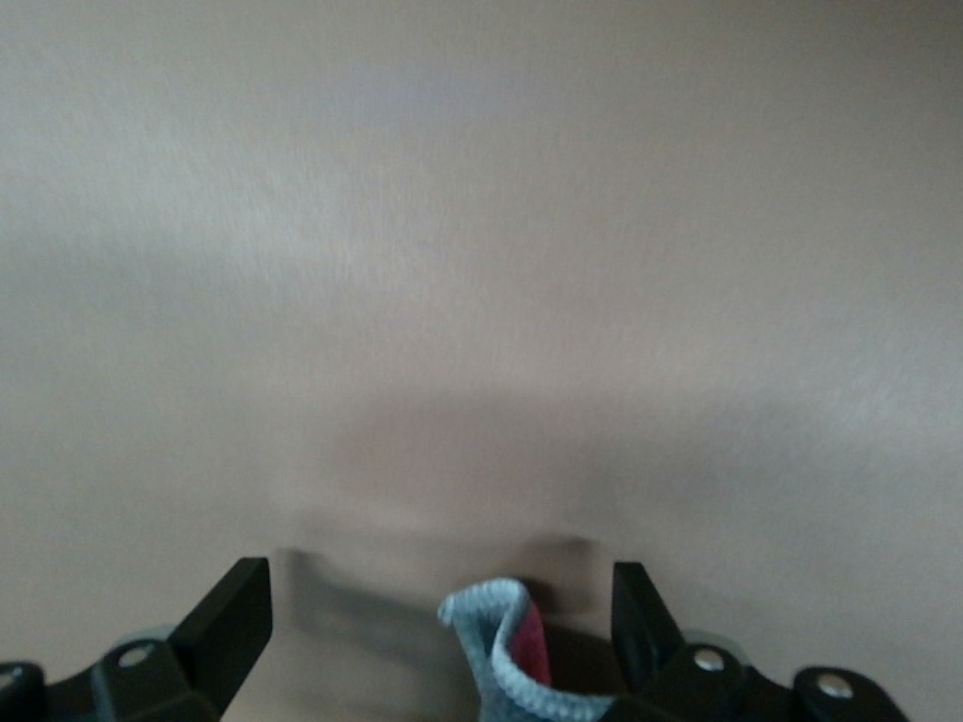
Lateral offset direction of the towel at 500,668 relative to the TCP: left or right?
Right.
